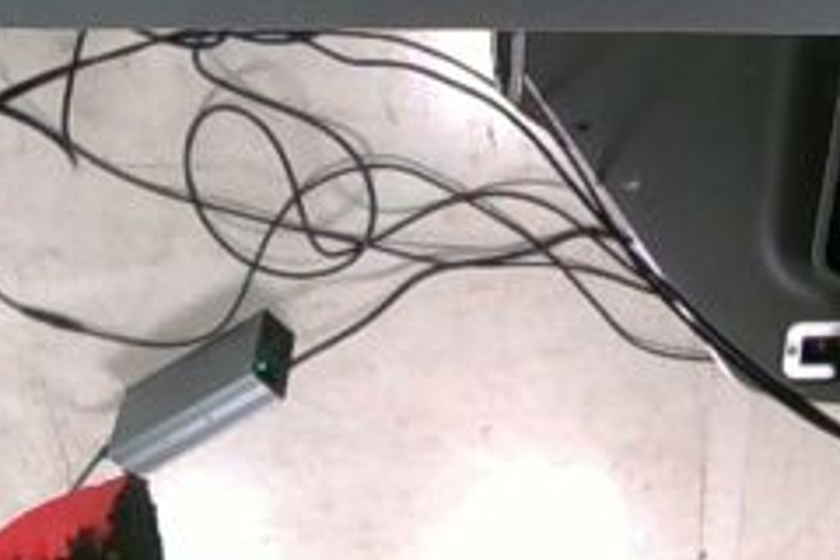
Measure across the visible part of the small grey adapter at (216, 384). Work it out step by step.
True size ≈ 24.0 cm
Opposite edges: (103, 449), (295, 340)
Size in pixels = √((295 - 103)² + (449 - 340)²) = 221 px
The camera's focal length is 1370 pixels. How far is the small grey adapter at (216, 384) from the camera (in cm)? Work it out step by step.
Depth = focal length · true size / size in pixels = 1370 · 24.0 / 221 = 148.8 cm
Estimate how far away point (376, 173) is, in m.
1.344
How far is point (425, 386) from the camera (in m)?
1.528
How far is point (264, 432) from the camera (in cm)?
156.3
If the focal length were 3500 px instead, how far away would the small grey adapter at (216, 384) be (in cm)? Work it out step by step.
Depth = focal length · true size / size in pixels = 3500 · 24.0 / 221 = 380.1 cm
